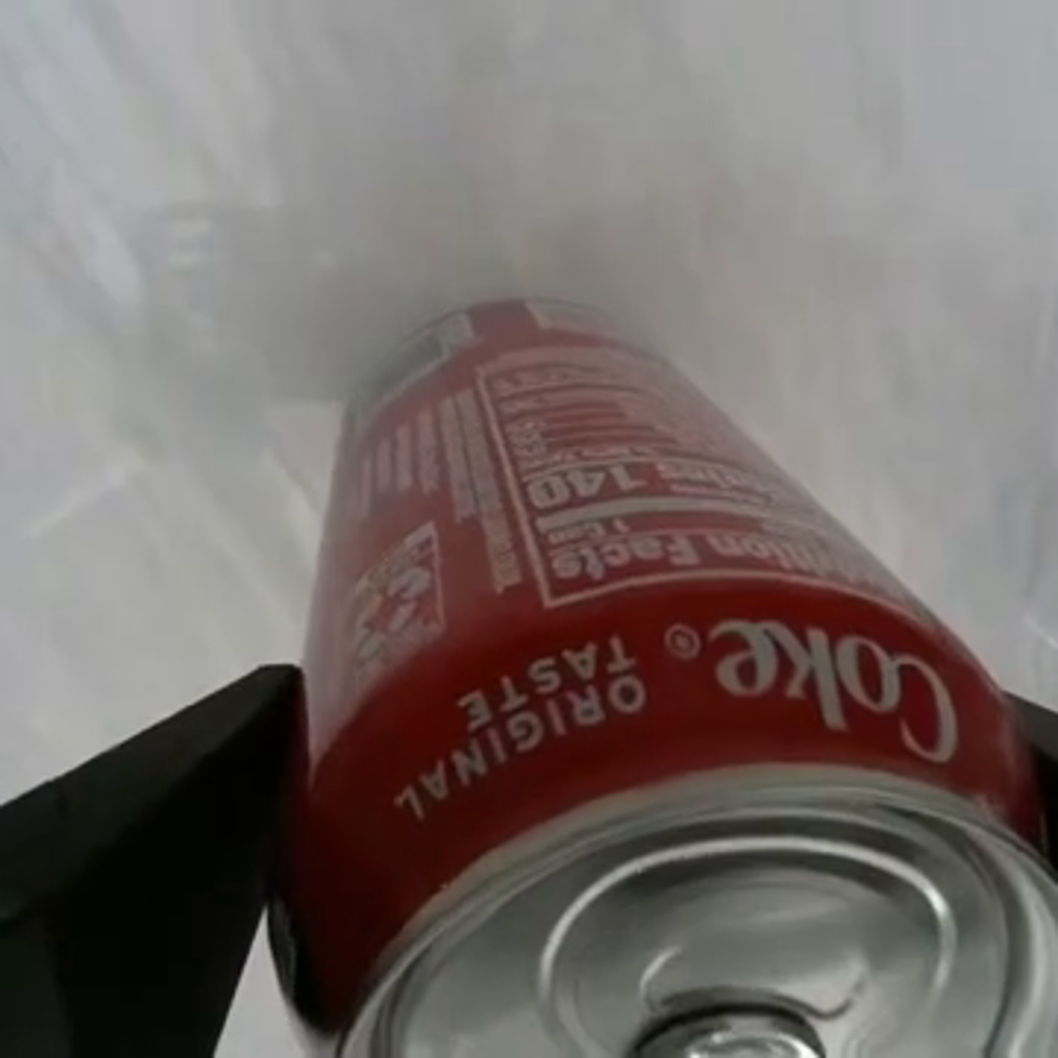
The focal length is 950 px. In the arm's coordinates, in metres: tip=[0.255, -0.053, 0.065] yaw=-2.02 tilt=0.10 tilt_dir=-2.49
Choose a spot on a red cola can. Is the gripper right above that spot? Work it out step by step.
Red cola can: at (662, 818)
Spot straight below the gripper: (592, 703)
Error right in the picture ≈ -0.003 m
Error up in the picture ≈ 0.017 m (measured in the arm's xy plane; from this camera angle, the point appears below the landing spot)
Picture right, in the arm's axes = (cos(yaw), sin(yaw)) = (cos(-2.02), sin(-2.02)) = (-0.434, -0.901)
Picture up, in the arm's axes = (-sin(yaw), cos(yaw)) = (0.901, -0.434)
Move = error right * picture right + error up * picture up = -0.003 * (-0.434, -0.901) + 0.017 * (0.901, -0.434) = (0.017, -0.005) m
New position = tip + move = (0.255, -0.053) + (0.017, -0.005) = (0.272, -0.058) m
Length of the move = sqrt(0.017^2 + (-0.005)^2) = 0.018 m
Lined up (within 0.02 m)? 0.018 < 0.02, so yes
